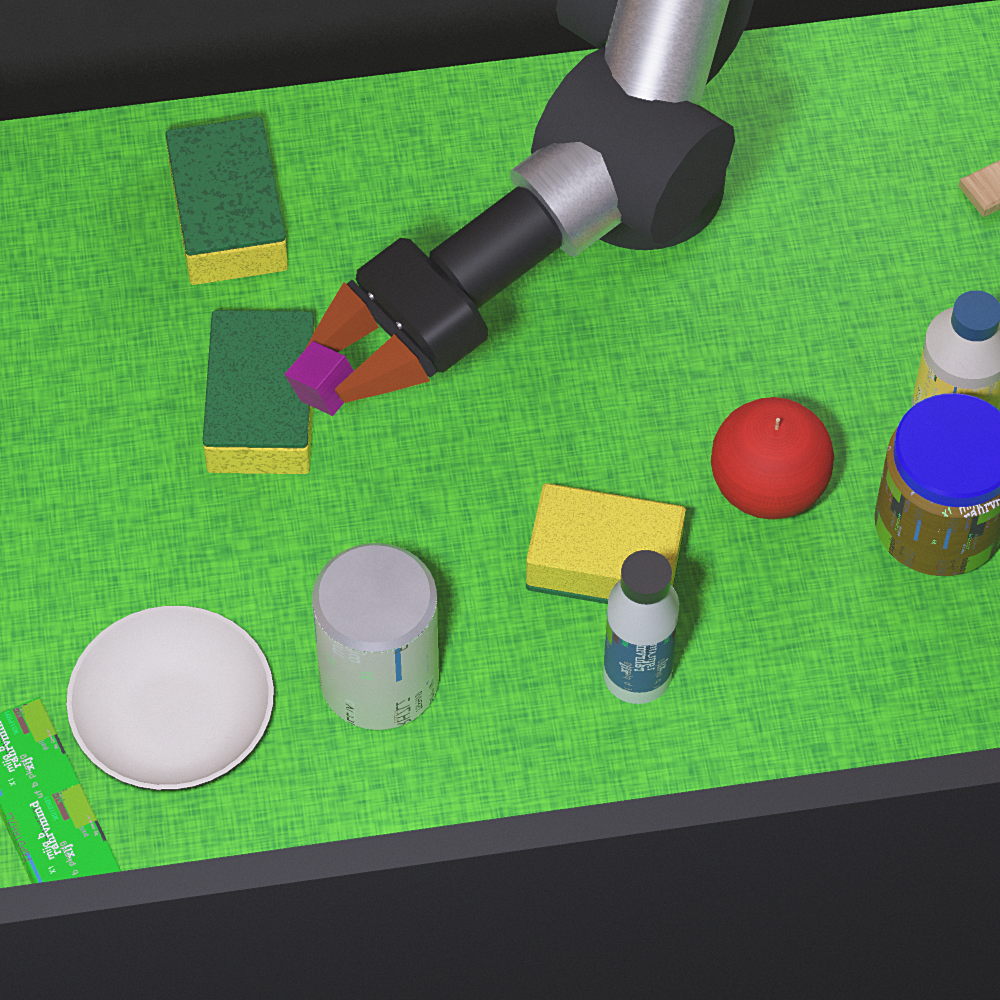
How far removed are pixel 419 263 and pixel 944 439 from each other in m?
0.340

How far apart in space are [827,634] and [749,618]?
0.050 metres

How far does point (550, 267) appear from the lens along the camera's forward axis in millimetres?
2172

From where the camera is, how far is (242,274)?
216.2 cm

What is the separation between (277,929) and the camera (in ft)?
5.665

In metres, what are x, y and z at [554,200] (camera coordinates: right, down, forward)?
(0.033, -0.179, 1.937)

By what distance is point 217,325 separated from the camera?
210.1 cm

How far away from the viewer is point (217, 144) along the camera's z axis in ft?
7.130

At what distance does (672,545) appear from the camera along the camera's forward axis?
79.48 inches

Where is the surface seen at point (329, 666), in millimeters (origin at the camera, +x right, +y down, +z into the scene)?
(-102, 100, 1945)

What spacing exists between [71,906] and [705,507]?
57.6cm

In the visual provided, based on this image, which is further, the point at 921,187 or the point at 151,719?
the point at 921,187

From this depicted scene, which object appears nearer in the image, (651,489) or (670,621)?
(670,621)

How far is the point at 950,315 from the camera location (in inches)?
80.09

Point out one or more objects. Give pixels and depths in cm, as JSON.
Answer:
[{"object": "sponge", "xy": [596, 540], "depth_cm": 202.0}, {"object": "block", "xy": [319, 377], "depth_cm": 193.1}]

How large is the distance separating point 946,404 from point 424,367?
0.331 meters

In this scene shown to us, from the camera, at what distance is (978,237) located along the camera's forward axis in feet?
7.175
